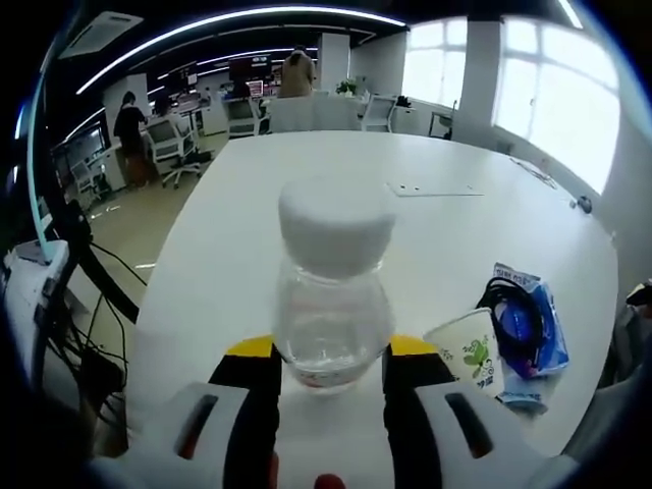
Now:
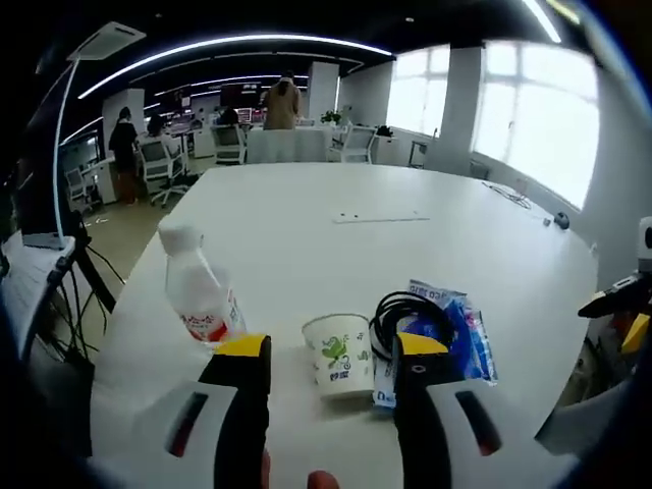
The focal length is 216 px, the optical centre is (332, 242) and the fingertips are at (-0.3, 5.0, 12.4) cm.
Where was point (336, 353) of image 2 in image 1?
[480, 358]
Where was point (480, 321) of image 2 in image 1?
[553, 305]
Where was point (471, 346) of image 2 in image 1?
[554, 330]
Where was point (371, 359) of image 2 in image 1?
[499, 358]
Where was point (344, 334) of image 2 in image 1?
[484, 335]
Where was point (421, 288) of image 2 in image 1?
[505, 272]
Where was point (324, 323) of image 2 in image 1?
[460, 325]
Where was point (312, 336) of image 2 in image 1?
[448, 342]
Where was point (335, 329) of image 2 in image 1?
[473, 331]
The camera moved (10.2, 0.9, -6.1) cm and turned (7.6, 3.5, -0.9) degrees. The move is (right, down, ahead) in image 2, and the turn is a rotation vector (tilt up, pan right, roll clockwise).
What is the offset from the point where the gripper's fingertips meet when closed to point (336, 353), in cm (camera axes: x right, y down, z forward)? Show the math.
In image 1: (480, 358)
Lens distortion: too large to triangulate
Depth by eye ≈ 17.4 cm
Right of the camera ≈ 0.4 cm
Down from the camera ≈ 9.9 cm
From the fingertips = (right, down, depth) - fingertips = (0.4, 9.9, 17.4) - (-0.3, 5.0, 12.4) = (0.7, 4.9, 5.0) cm
If I closed now, would that point be between the fingertips? no
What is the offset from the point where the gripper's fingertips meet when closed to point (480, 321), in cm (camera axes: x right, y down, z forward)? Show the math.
In image 1: (553, 305)
Lens distortion: too large to triangulate
Depth by eye ≈ 24.8 cm
Right of the camera ≈ 21.9 cm
Down from the camera ≈ 11.7 cm
From the fingertips = (right, down, depth) - fingertips = (21.9, 11.7, 24.8) - (-0.3, 5.0, 12.4) = (22.2, 6.7, 12.4) cm
If I closed now, would that point be between the fingertips? no
